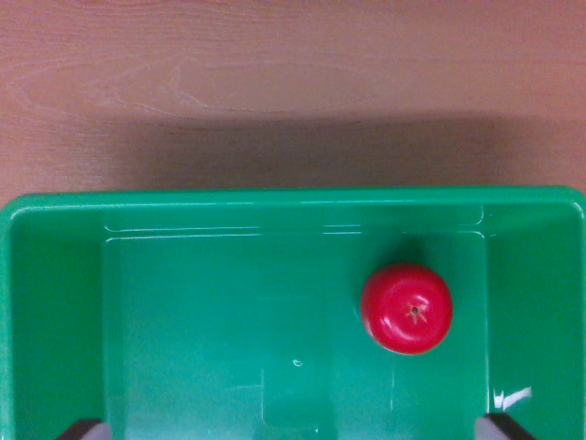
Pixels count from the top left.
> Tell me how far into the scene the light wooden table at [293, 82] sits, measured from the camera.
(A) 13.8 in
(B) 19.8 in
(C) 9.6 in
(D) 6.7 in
(B) 19.8 in
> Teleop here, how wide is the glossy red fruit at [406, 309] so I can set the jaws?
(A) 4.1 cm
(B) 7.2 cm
(B) 7.2 cm
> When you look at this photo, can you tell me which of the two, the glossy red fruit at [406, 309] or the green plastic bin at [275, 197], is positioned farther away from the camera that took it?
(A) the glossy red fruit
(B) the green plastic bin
(A) the glossy red fruit
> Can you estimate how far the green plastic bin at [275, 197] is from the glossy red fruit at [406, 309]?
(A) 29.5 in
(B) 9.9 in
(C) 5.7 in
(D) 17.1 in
(C) 5.7 in
